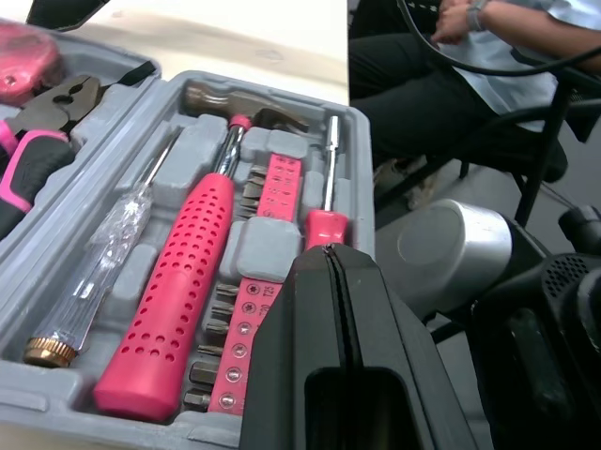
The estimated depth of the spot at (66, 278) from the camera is 12.4 centimeters.
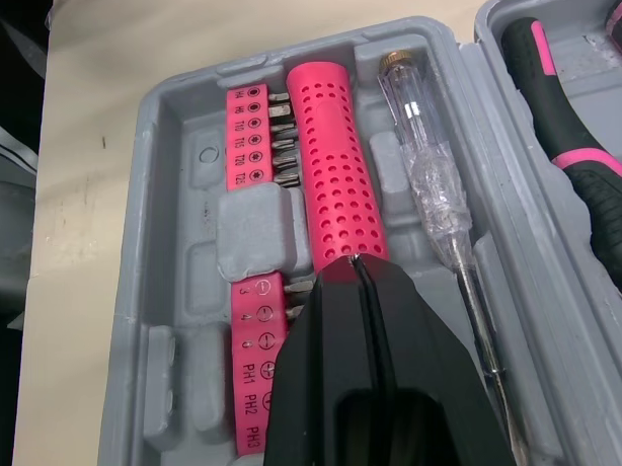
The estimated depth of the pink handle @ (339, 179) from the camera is 12.4 centimeters.
